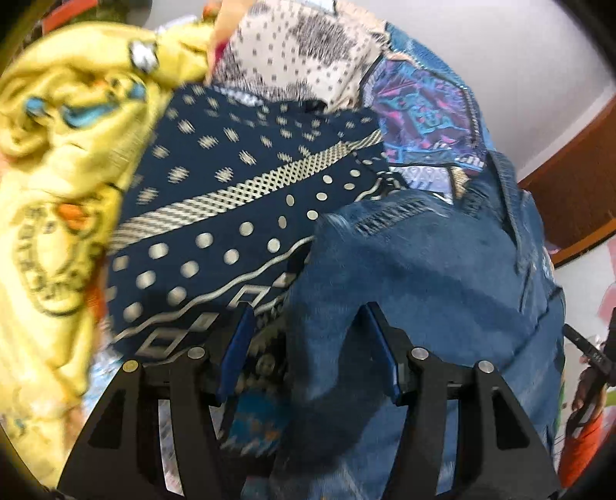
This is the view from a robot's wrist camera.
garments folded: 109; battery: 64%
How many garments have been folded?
109 garments have been folded.
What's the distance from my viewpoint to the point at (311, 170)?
17.3 cm
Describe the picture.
A black gripper with two fingers reaches toward a pile of clothes and fabrics, including blue denim, a navy patterned cloth and a yellow printed cloth.
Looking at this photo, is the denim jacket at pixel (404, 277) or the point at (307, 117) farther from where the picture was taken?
the point at (307, 117)
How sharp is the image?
Somewhat soft, with blurry edges.
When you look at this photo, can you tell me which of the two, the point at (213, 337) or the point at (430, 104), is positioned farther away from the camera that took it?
the point at (430, 104)
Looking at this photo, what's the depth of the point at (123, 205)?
11.2 cm
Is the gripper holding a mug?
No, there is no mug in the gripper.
